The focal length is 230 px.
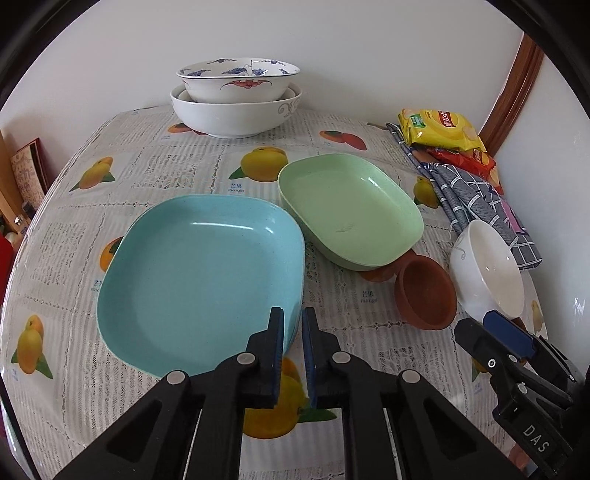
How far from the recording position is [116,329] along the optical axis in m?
0.12

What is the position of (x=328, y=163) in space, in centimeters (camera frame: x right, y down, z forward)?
(4.4, -11.0, 25.0)

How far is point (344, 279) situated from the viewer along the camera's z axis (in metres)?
0.20

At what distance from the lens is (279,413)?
130 mm

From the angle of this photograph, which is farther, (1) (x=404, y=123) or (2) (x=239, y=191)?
(1) (x=404, y=123)

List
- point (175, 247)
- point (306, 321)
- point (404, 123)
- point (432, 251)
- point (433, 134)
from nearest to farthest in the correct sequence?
point (306, 321) → point (175, 247) → point (432, 251) → point (433, 134) → point (404, 123)

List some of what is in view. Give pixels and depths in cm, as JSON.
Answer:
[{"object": "patterned bowl", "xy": [238, 79], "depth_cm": 19.5}, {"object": "green plate", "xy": [350, 211], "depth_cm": 24.1}, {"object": "blue plate", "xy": [199, 281], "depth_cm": 16.2}, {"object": "large white bowl", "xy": [236, 113], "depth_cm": 22.0}]

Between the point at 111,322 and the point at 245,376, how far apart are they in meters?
0.12

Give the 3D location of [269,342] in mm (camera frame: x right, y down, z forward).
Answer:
(-9, 35, 89)

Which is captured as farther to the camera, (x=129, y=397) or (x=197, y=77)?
(x=197, y=77)

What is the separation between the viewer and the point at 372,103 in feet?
1.29

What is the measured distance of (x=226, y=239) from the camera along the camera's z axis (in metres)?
0.18

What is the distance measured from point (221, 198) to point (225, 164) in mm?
91

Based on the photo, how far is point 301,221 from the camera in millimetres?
182

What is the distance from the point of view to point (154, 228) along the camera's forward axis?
16.8 cm

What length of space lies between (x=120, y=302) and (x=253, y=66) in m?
0.40

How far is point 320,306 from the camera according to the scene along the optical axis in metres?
0.18

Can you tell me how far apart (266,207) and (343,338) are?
0.12 m
